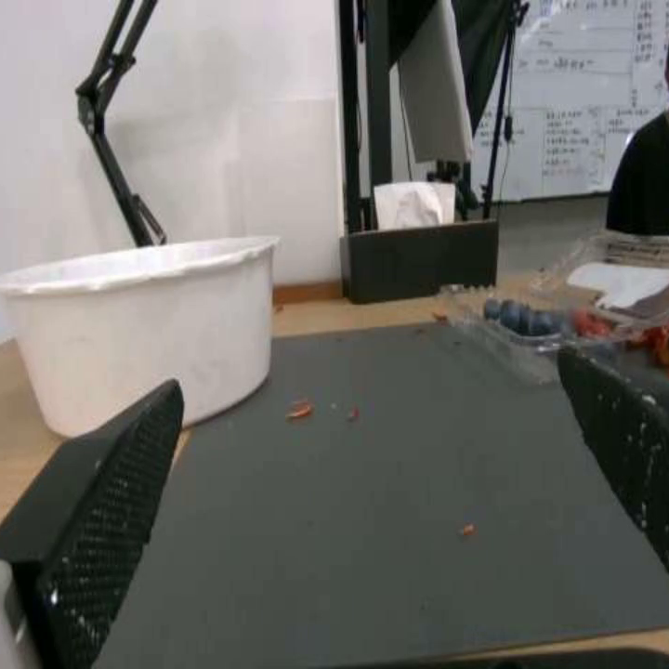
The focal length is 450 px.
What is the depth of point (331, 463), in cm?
26.8
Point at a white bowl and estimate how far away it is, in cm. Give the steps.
Position in the image: (153, 326)
Opposite edges: (21, 352), (271, 323)
Span in pixels = sqrt((271 - 21)**2 + (352 - 323)**2) = 252 px
Real span ~ 17.9 cm
Depth = focal length * real span / span in pixels = 450 * 17.9 / 252 = 32.0 cm
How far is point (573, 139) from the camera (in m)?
2.518
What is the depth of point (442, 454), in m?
0.266
